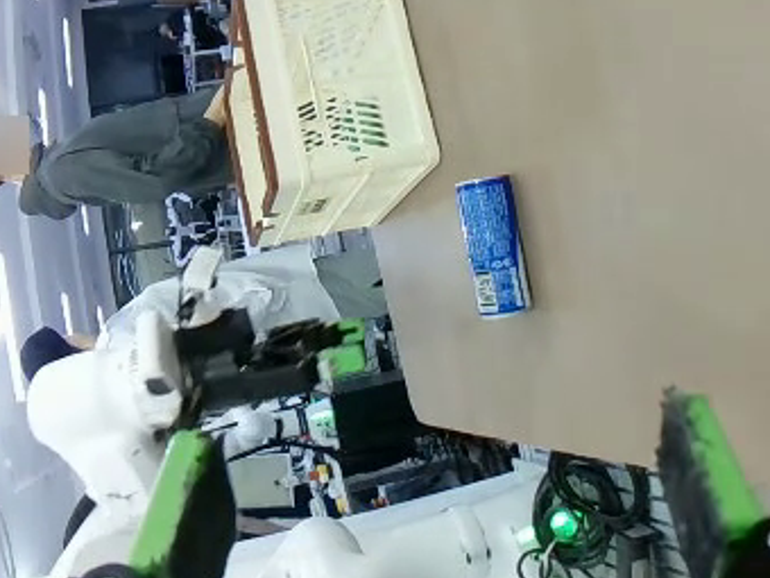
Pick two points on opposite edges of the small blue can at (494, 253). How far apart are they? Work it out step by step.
True span ~ 13.2 cm
Edge pixels: (483, 181), (504, 315)
Apparent span = sqrt((504 - 483)**2 + (315 - 181)**2) = 136 px
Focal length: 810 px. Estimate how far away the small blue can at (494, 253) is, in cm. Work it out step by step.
Distance = focal length * true span / apparent span = 810 * 13.2 / 136 = 78.6 cm
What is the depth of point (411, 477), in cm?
362.4
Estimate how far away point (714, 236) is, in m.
0.502
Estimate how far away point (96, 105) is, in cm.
523.7
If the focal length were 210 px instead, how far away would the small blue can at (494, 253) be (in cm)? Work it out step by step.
Distance = focal length * true span / apparent span = 210 * 13.2 / 136 = 20.4 cm
